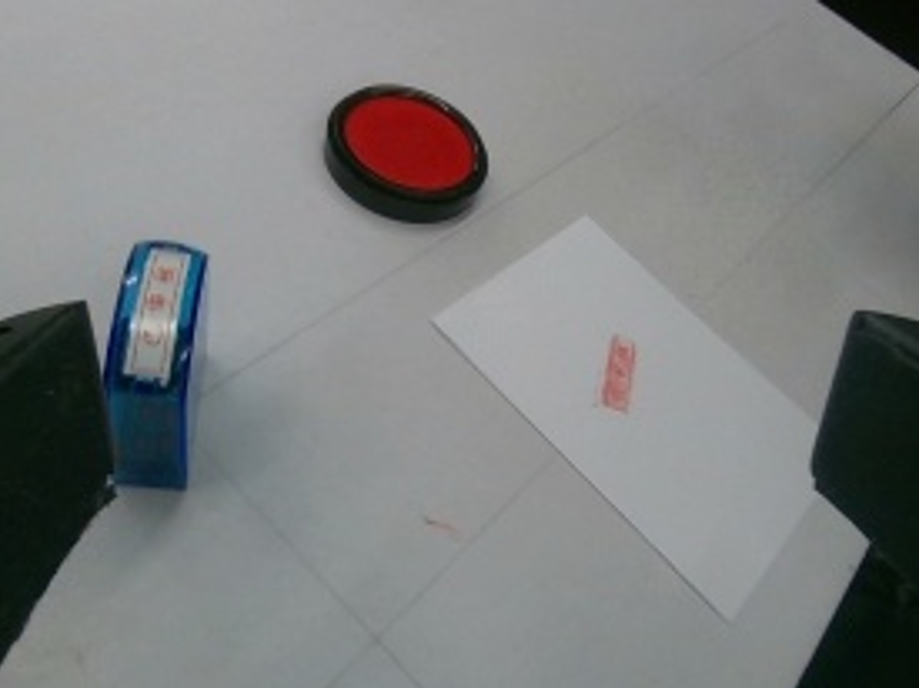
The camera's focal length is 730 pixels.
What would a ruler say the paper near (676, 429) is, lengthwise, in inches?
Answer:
5.7 inches.
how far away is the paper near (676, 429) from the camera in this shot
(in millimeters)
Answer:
274 millimeters.
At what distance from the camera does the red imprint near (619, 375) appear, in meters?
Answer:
0.279 meters.
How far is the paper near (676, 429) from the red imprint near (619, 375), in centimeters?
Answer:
2.9 centimeters.
